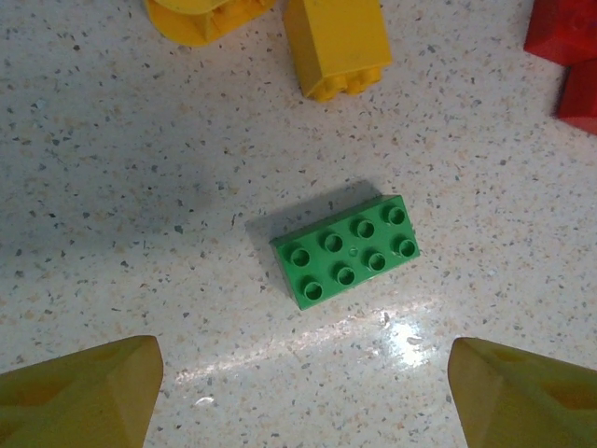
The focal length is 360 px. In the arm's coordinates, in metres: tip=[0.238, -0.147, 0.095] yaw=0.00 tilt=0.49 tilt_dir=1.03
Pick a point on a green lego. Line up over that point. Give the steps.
Green lego: pixel (345, 252)
Spot straight below the gripper: (257, 285)
Error right in the image ≈ 0.038 m
Error up in the image ≈ 0.017 m
Image right, in the arm's axes = (cos(yaw), sin(yaw)) = (cos(0.00), sin(0.00)) = (1.000, 0.000)
Image up, in the arm's axes = (-sin(yaw), cos(yaw)) = (0.000, 1.000)
Move = error right × image right + error up × image up = 0.038 × (1.000, 0.000) + 0.017 × (0.000, 1.000) = (0.038, 0.017) m
Goal = tip + move = (0.238, -0.147) + (0.038, 0.017) = (0.276, -0.130) m
Length of the move = √(0.038² + 0.017²) = 0.042 m
Lined up to begin with (within 0.02 m)? 0.042 ≥ 0.02, so no
